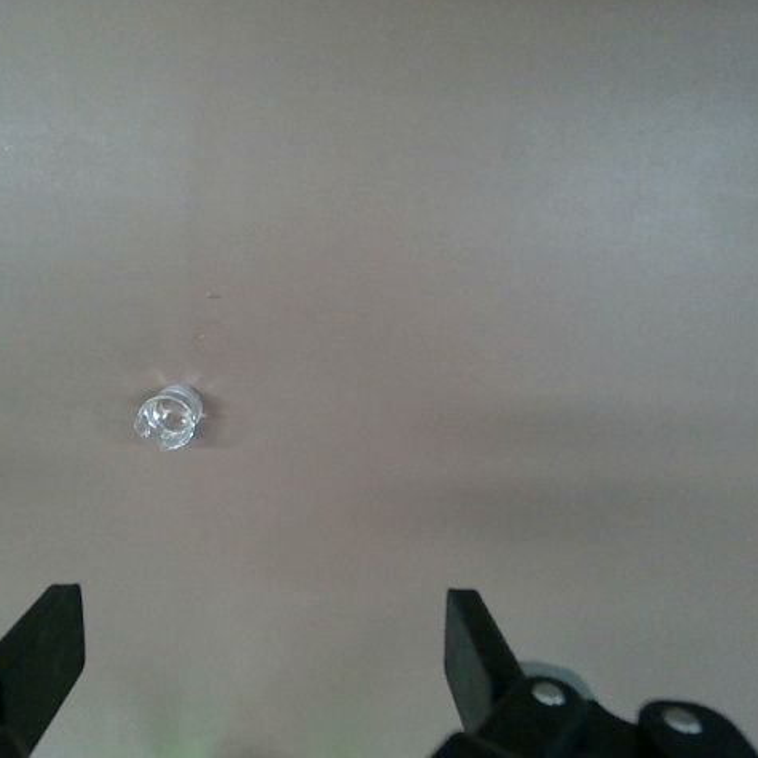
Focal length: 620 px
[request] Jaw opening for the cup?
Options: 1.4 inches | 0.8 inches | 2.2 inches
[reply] 2.2 inches
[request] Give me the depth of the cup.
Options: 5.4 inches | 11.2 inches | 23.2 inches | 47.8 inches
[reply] 23.2 inches
